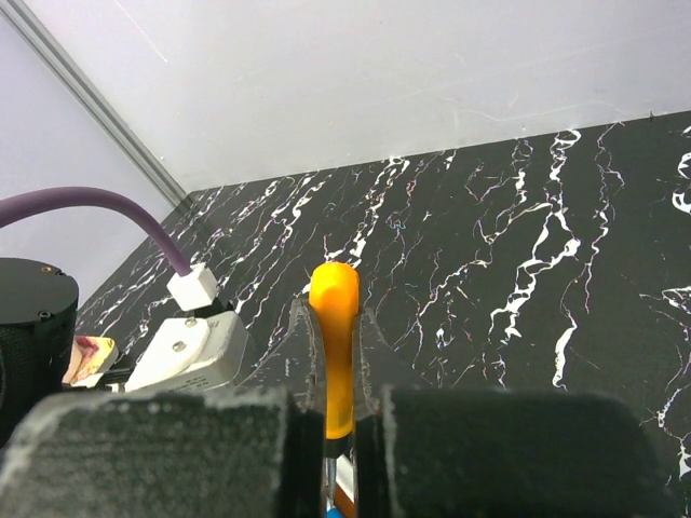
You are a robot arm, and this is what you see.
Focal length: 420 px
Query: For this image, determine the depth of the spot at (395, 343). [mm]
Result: Estimated at 363 millimeters.
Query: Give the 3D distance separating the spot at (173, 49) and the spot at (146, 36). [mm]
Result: The distance is about 44 millimeters.
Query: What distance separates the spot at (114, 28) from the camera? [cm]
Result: Approximately 62.6 centimeters.
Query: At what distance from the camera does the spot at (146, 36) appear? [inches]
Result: I'd say 24.1 inches.
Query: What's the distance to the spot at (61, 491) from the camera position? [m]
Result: 0.031 meters from the camera.
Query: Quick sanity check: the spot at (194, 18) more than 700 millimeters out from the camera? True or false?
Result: False.
